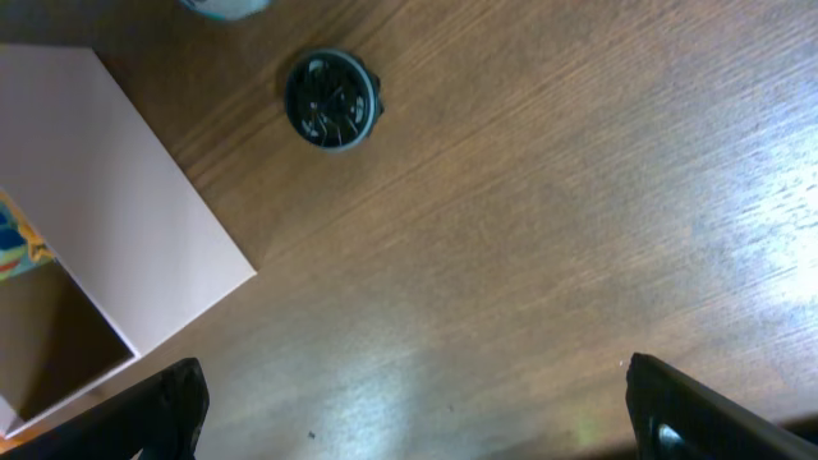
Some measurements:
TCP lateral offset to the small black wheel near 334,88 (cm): 3.9 to the left
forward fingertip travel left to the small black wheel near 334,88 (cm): 15.8
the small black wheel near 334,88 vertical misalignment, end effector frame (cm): 4.7 up
